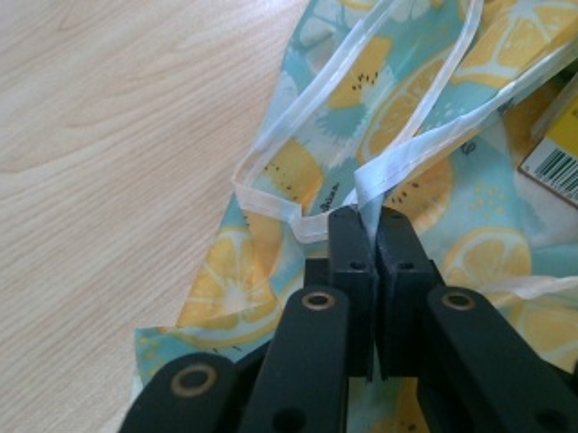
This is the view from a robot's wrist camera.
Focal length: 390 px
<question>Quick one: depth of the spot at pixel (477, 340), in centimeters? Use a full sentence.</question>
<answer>The estimated depth of the spot at pixel (477, 340) from the camera is 5.9 centimeters.</answer>
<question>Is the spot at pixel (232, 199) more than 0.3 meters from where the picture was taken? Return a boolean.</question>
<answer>False</answer>
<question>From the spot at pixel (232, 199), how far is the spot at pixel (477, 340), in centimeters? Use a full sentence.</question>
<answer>Measured point to point, the spot at pixel (232, 199) and the spot at pixel (477, 340) are 9.4 centimeters apart.</answer>
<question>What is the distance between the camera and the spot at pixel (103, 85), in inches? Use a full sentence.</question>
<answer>In this image, the depth of the spot at pixel (103, 85) is roughly 6.8 inches.</answer>
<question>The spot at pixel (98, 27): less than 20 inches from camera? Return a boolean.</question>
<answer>True</answer>
